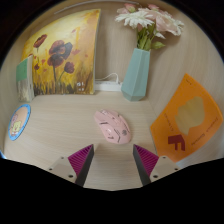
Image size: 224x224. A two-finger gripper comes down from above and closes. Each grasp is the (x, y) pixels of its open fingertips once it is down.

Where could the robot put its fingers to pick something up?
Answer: [[102, 140], [129, 125]]

